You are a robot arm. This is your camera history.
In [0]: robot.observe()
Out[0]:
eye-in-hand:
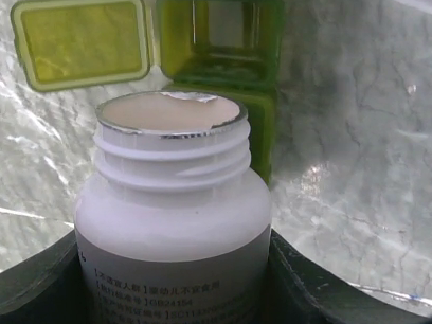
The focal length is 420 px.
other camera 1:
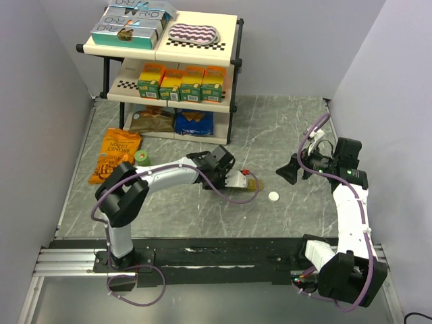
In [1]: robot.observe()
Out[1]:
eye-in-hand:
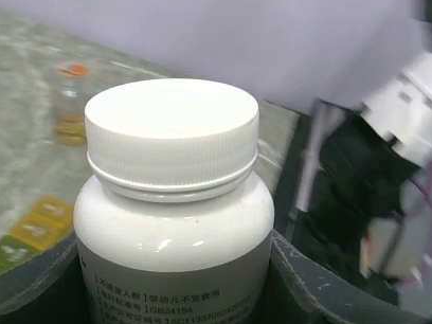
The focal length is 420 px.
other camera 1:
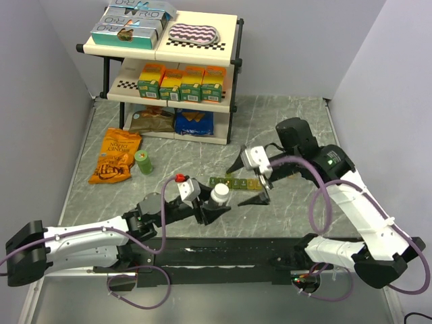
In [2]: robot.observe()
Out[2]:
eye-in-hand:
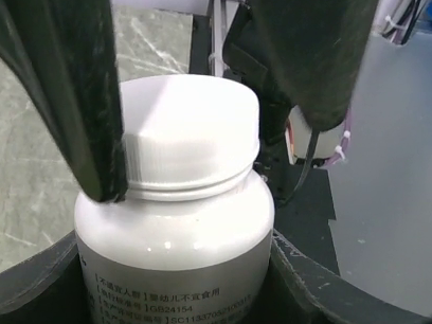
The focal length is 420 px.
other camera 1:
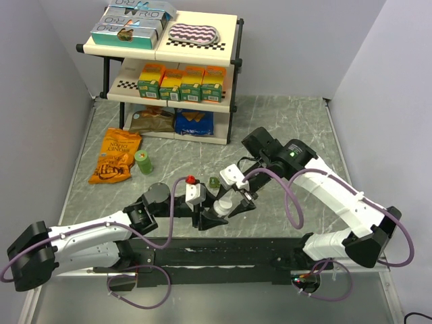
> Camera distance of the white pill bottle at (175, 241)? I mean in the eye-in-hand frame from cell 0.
around 8.5 centimetres
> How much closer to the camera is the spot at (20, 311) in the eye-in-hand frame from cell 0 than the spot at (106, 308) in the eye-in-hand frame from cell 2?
2.4 centimetres
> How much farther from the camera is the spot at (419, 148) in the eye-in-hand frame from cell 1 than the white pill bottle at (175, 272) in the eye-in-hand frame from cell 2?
28.0 centimetres
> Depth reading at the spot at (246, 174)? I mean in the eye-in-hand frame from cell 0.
around 9.9 centimetres
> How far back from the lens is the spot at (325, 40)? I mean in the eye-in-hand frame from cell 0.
around 13.9 centimetres
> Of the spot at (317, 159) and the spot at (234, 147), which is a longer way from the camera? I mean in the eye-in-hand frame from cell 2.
the spot at (317, 159)
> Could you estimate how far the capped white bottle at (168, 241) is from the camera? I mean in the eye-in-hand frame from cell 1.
around 8.3 centimetres
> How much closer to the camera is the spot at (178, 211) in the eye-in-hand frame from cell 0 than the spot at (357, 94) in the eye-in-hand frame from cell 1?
59.7 centimetres
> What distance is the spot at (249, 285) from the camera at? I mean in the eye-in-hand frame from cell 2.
around 9.6 centimetres
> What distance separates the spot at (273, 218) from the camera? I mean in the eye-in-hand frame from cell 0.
around 18.3 centimetres
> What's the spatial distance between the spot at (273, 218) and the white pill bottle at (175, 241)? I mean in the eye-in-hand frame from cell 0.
around 10.4 centimetres
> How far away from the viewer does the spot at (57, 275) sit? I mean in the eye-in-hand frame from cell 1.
around 9.0 centimetres
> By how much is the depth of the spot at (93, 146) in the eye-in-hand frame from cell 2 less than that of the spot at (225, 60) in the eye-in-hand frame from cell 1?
64.6 centimetres
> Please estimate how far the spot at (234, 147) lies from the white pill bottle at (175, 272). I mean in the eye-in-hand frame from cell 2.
around 2.8 centimetres
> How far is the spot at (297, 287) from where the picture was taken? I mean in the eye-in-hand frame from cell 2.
around 8.7 centimetres
